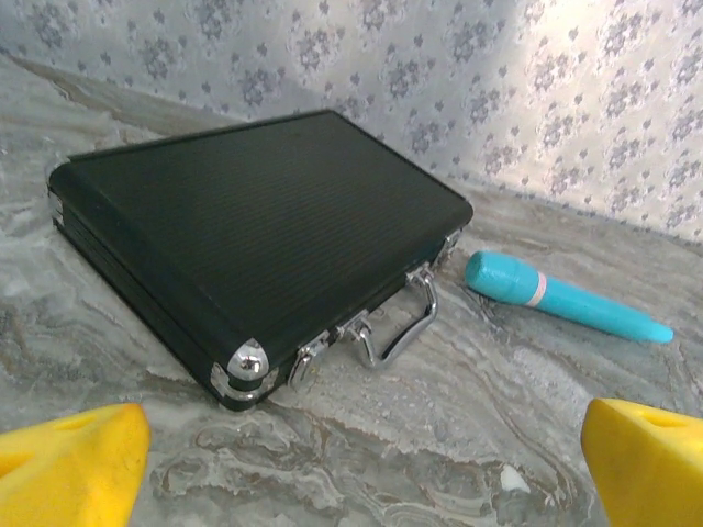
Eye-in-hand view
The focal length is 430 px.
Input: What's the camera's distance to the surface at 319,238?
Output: approximately 30.8 cm
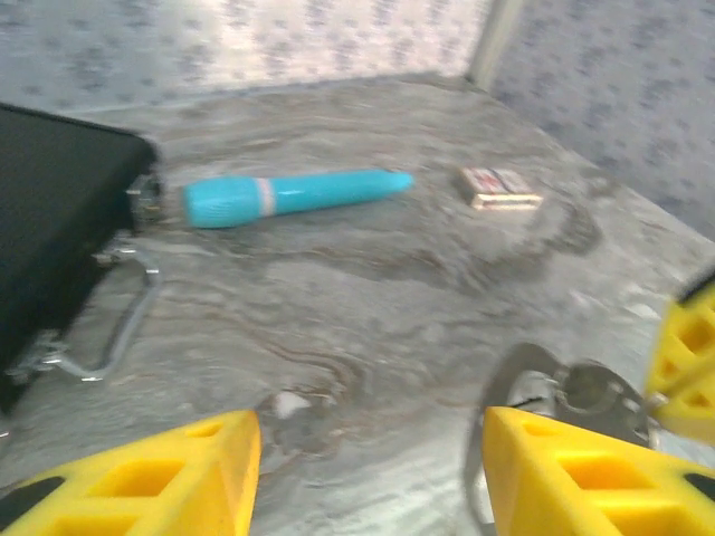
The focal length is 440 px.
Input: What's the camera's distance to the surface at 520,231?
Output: approximately 48.8 cm
